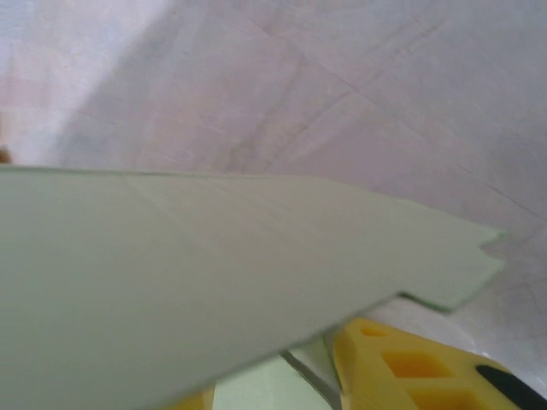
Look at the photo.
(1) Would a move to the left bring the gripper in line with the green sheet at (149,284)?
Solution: Yes.
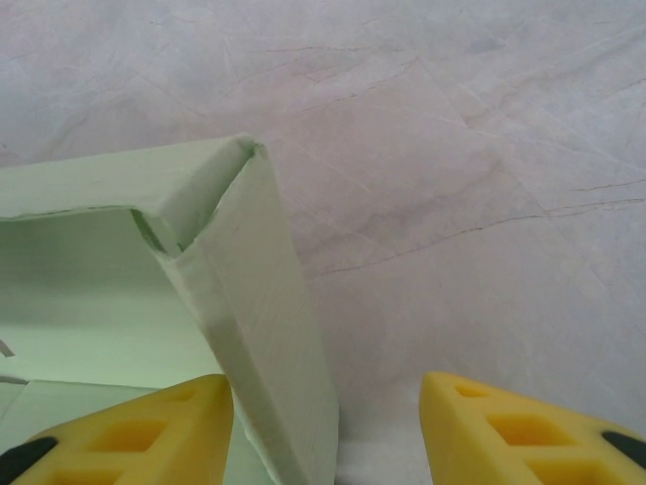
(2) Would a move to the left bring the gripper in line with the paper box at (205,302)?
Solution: Yes.
